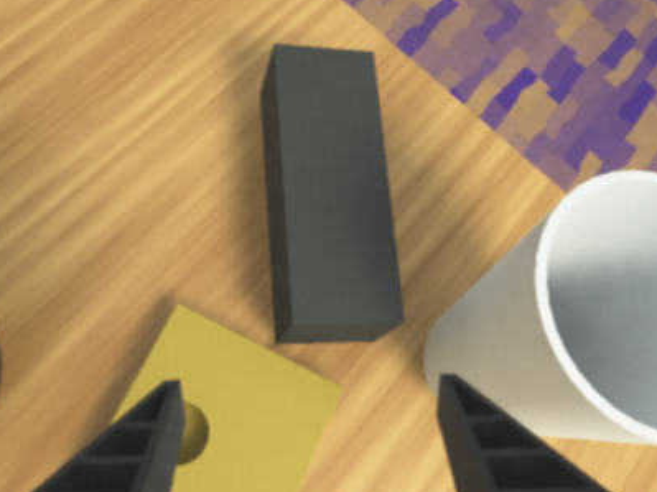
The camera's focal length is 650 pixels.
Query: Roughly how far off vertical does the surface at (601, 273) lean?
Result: approximately 7 degrees
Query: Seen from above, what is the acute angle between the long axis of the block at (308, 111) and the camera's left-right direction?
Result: approximately 85 degrees
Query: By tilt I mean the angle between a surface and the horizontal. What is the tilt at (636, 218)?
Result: approximately 83 degrees
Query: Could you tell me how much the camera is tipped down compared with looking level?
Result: approximately 65 degrees
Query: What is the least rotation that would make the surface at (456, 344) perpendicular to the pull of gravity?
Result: approximately 83 degrees
